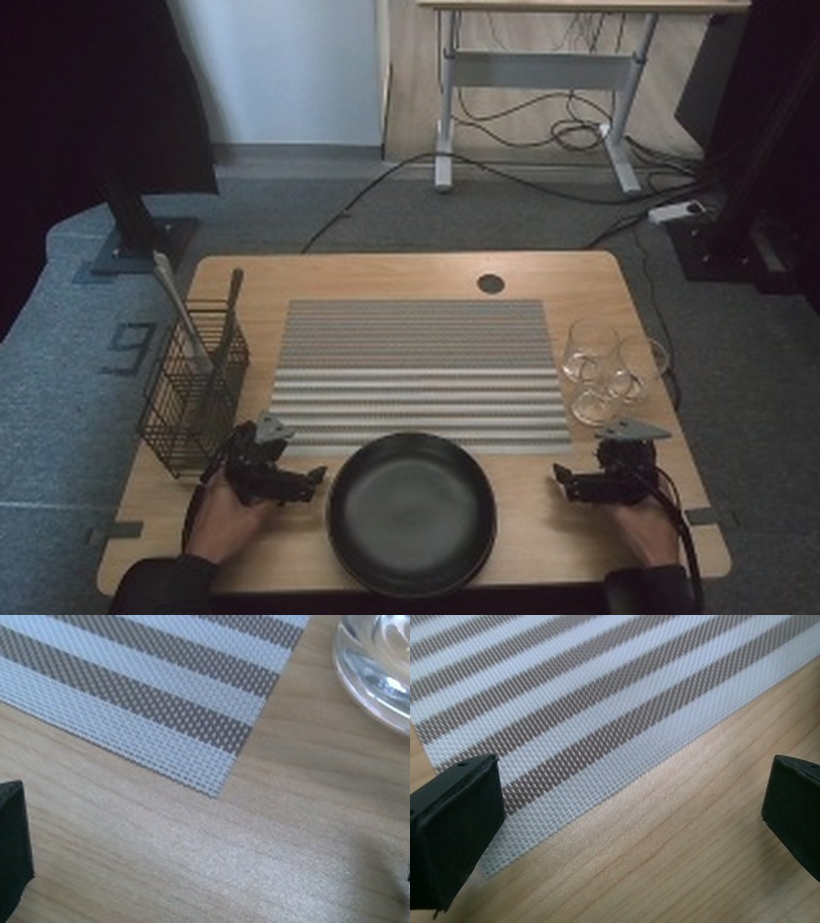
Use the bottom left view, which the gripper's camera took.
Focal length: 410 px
1. Point (127, 750) is how far from the camera?
(A) 11.9 centimeters (B) 16.7 centimeters (C) 6.0 centimeters (D) 8.4 centimeters
(A)
2. At what distance from the camera does point (93, 770) appear?
(A) 3.1 centimeters (B) 22.2 centimeters (C) 11.5 centimeters (D) 6.0 centimeters
(C)
3. Depth to point (399, 759), please.
(A) 21.7 centimeters (B) 12.2 centimeters
(B)
